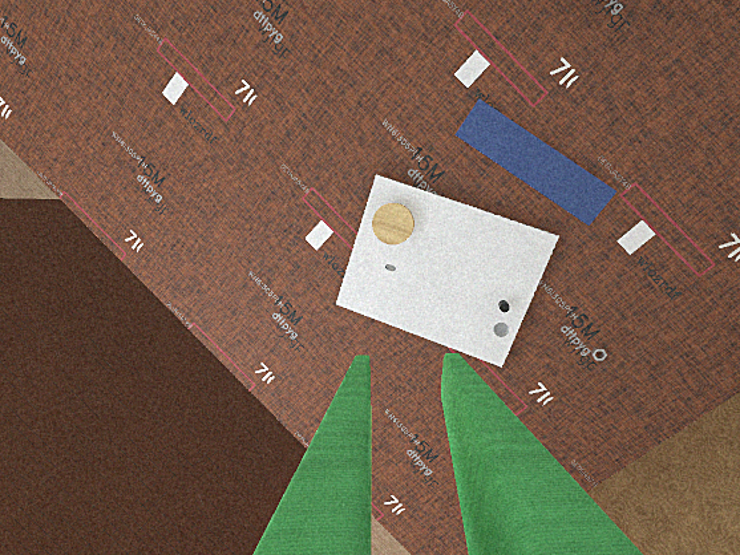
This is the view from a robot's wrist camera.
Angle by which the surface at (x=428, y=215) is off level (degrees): 0 degrees
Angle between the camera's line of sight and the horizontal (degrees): 74 degrees
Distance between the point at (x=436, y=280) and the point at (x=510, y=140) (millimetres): 124 mm
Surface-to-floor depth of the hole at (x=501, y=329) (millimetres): 9 mm
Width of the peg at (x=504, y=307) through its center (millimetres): 8 mm
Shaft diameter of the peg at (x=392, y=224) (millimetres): 34 mm
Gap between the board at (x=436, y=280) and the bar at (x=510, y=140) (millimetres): 20 mm
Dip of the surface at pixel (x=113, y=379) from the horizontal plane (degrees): 90 degrees
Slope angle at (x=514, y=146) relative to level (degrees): 0 degrees
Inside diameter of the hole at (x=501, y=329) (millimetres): 13 mm
